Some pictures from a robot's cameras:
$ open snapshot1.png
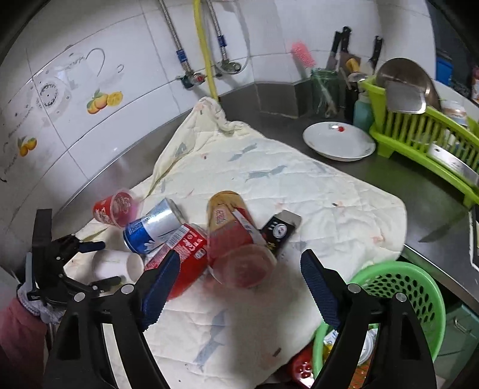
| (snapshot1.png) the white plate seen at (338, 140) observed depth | 41.5 cm |
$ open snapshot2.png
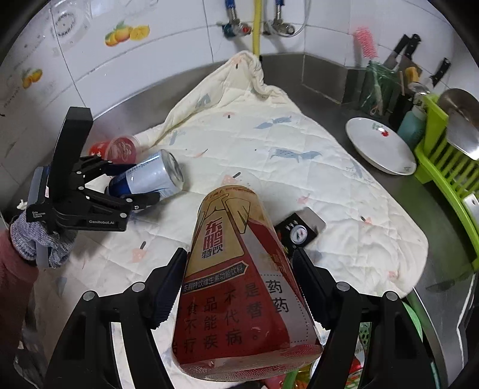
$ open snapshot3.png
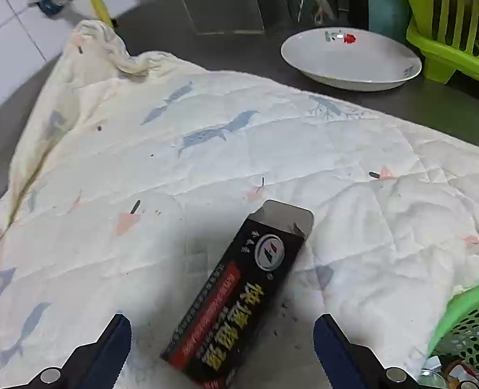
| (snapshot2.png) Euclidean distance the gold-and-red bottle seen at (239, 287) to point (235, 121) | 37.2 cm |
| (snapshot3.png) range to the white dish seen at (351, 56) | 35.8 cm |
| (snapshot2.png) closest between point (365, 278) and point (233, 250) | point (233, 250) |
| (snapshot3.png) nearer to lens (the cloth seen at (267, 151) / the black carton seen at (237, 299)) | the black carton |
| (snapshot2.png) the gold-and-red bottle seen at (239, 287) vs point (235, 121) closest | the gold-and-red bottle seen at (239, 287) |
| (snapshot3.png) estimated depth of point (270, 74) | 36.8 cm |
